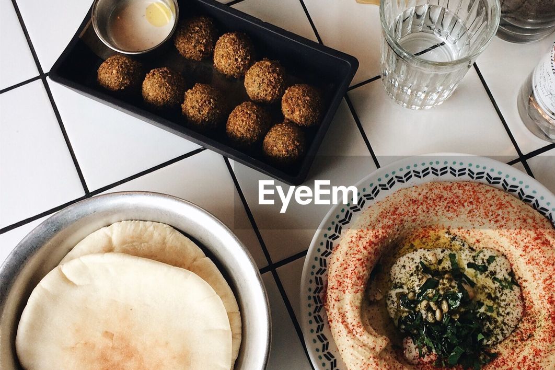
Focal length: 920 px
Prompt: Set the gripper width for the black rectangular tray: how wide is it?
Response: About 4.1 inches

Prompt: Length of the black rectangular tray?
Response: About 8.0 inches

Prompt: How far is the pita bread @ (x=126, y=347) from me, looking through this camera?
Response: About 23.9 inches

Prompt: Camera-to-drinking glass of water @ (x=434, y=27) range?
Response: About 27.2 inches

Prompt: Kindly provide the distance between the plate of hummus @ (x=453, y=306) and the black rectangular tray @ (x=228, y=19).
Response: About 10.4 inches

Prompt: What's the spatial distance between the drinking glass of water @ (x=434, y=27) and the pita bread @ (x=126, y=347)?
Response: About 12.7 inches

